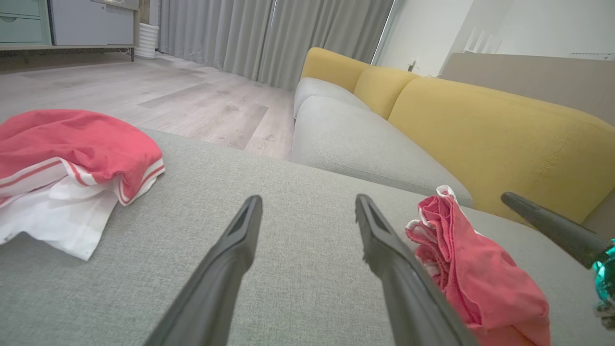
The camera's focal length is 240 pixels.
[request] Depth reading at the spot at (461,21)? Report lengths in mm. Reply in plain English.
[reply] 1590 millimeters from the camera.
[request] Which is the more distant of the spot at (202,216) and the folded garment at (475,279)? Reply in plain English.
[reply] The spot at (202,216) is the more distant one.
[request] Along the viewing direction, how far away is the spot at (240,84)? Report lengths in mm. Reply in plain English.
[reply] 2874 millimeters from the camera.
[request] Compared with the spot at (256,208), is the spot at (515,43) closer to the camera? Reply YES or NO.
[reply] NO
